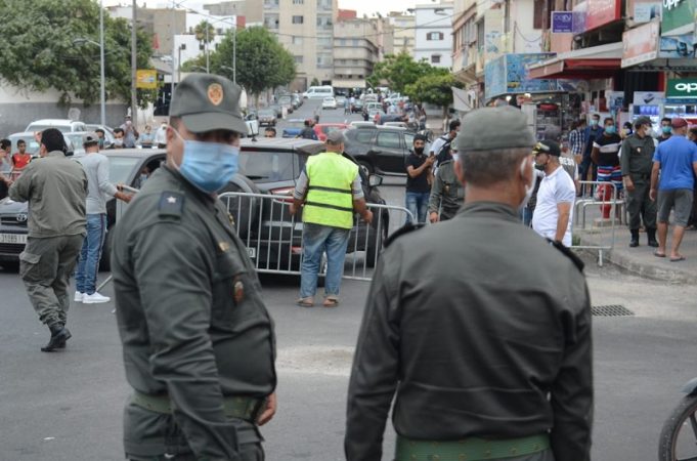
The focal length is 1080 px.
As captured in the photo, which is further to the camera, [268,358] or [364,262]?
[364,262]

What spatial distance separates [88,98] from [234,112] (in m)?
59.0

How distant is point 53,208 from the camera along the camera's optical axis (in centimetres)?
920

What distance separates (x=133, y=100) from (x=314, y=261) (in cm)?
3911

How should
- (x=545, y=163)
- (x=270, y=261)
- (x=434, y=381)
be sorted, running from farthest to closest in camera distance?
(x=270, y=261)
(x=545, y=163)
(x=434, y=381)

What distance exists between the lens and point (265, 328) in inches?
137

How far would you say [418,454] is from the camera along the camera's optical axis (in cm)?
315

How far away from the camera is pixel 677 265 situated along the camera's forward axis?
46.1 ft

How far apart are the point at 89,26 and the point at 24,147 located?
1670 inches

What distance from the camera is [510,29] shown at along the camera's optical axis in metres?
48.3

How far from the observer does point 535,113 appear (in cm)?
3412

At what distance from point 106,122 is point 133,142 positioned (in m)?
28.9

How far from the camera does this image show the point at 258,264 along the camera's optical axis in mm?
12875

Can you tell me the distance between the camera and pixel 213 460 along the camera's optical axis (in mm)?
3168

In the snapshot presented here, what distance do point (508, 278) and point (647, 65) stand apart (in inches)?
799

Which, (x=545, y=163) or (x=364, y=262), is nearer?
(x=545, y=163)

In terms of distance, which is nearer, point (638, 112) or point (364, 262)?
point (364, 262)

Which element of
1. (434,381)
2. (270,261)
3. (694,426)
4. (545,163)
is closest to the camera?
(434,381)

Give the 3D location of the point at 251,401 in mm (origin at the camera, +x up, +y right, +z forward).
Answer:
(-544, -310, 3451)

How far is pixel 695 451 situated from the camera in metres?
5.70

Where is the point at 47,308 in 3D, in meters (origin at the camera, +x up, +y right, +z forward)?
(-0.65, -2.50, 8.98)

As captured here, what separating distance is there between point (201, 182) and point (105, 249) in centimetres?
1064

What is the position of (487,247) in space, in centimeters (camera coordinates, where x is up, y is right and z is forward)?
(-5, 40, 309)
